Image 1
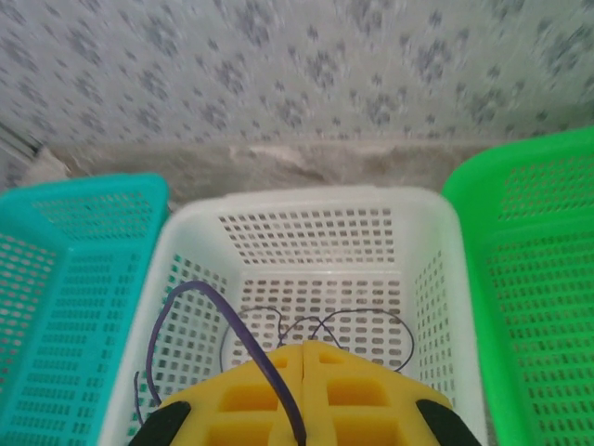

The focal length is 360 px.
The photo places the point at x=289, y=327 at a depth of 37.1cm.
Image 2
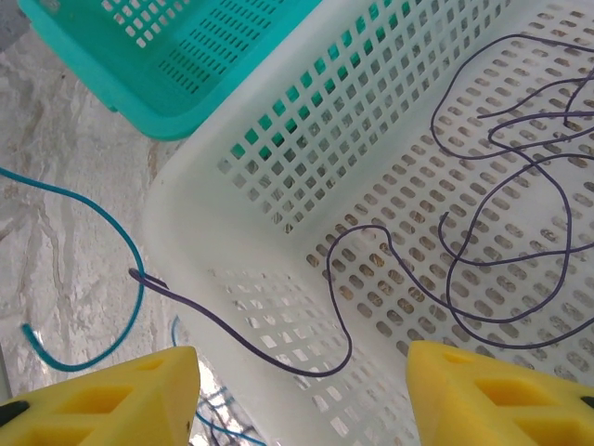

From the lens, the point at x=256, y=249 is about 21.4cm away.
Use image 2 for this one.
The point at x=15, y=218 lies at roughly 36.0cm from the camera.
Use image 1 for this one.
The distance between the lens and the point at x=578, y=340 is 30.0cm.
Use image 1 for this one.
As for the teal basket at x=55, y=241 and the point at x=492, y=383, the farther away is the teal basket at x=55, y=241.
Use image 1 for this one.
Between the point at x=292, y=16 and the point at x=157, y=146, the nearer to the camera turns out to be the point at x=292, y=16.
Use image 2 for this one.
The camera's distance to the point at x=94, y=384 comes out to 7.1cm.
